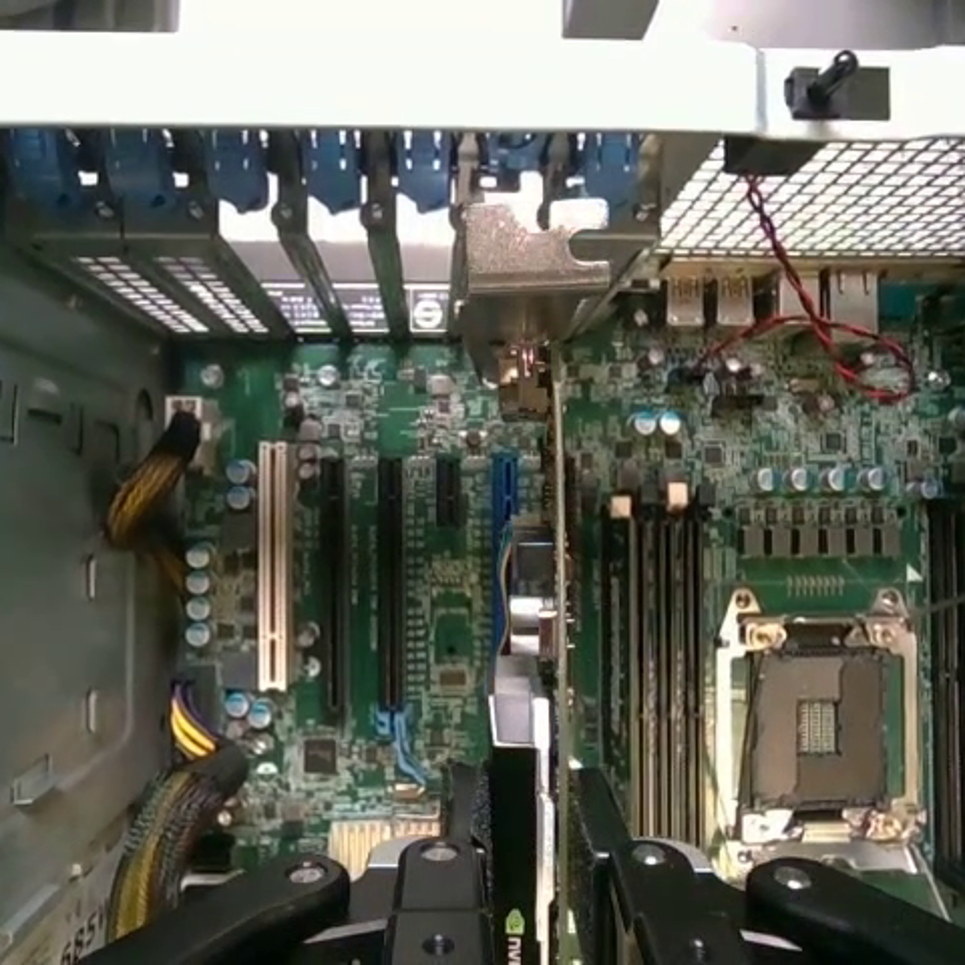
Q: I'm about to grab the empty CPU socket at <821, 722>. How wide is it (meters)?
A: 0.052 meters
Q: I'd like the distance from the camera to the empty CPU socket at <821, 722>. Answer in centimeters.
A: 29.1 centimeters
